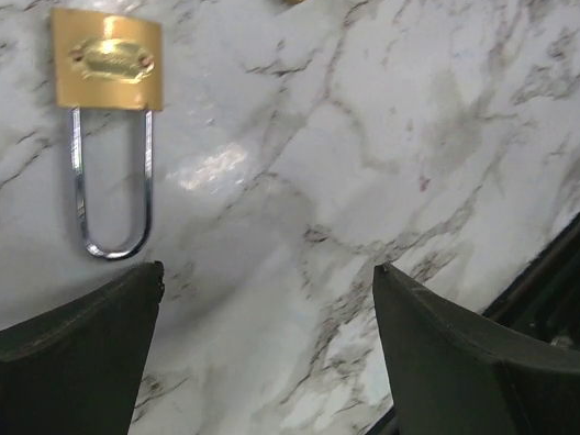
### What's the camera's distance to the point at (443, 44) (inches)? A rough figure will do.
8

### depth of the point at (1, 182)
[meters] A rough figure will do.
0.12

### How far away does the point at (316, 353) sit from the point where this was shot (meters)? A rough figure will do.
0.20

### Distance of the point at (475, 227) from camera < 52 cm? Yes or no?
Yes

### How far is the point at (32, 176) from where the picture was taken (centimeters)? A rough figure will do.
13

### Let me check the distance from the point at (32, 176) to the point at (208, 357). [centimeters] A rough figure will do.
9

